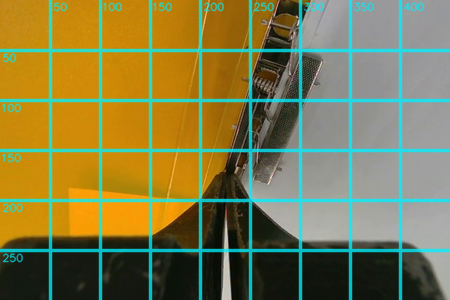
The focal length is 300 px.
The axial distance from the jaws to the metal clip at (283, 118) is 1.1cm.
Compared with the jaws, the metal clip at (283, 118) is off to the right.
